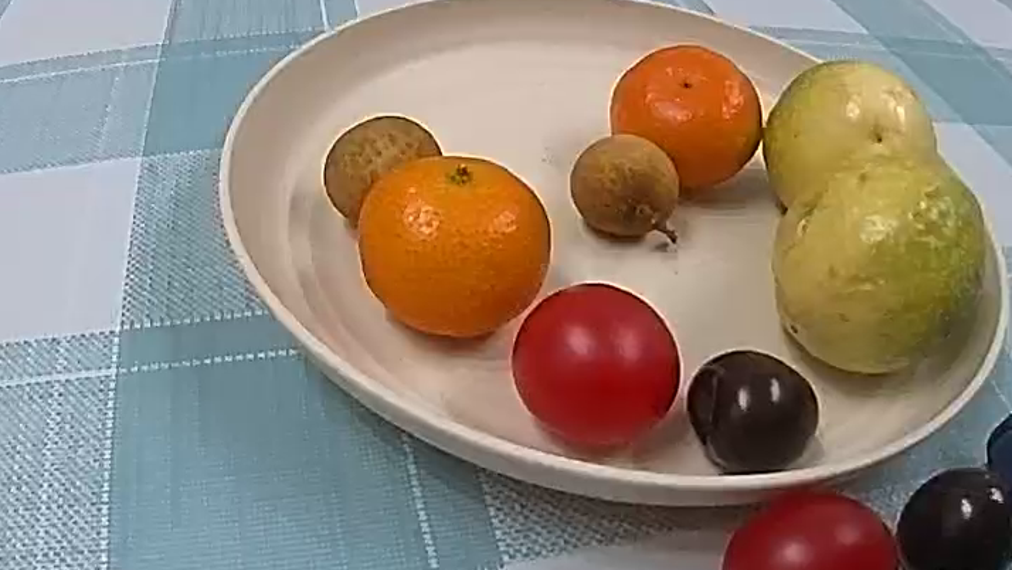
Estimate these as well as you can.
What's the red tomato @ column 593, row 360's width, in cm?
It measures about 2.9 cm.
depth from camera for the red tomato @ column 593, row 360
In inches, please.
About 6.2 in.
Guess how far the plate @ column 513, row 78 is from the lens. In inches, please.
Depth: 10.5 in.
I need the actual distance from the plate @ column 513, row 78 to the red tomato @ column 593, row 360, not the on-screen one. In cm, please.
Somewhere around 14.1 cm.
